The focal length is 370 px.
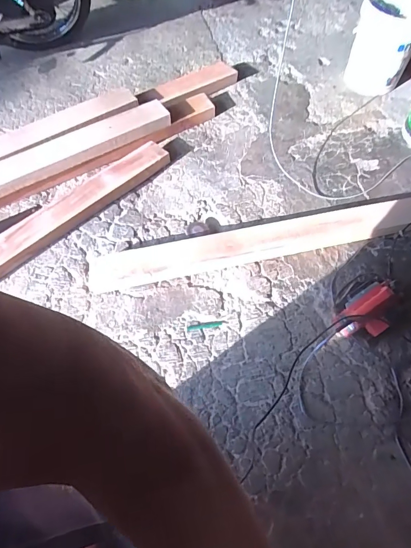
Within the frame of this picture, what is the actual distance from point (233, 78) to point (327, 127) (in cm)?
54.3

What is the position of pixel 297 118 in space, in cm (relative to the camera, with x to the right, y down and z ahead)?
(44.6, -75.5, 181.6)

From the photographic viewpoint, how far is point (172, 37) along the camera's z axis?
7.292 feet

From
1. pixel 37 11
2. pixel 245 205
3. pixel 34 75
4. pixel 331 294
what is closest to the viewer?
pixel 331 294

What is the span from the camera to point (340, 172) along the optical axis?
1.639 meters

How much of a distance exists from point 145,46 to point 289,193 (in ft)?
4.267

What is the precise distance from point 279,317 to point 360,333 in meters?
0.263

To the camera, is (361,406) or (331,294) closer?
(361,406)

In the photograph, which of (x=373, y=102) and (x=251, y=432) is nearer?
(x=251, y=432)

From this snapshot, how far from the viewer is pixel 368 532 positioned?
98.9 centimetres

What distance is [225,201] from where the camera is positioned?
1.559 metres

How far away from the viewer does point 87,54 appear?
2.225 meters

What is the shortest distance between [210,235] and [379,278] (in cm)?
62.8

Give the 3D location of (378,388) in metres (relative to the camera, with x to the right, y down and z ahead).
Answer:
(0.542, 0.359, 1.172)

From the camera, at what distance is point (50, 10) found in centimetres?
178.0

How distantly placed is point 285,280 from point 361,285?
0.262 m

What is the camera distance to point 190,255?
1.364 meters

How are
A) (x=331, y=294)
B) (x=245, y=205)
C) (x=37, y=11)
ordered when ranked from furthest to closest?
(x=37, y=11) > (x=245, y=205) > (x=331, y=294)

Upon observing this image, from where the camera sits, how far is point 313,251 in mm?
1418

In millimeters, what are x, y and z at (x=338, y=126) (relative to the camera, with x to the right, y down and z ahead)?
(637, -704, 1788)

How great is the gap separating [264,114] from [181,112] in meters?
0.408

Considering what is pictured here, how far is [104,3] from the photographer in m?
2.358
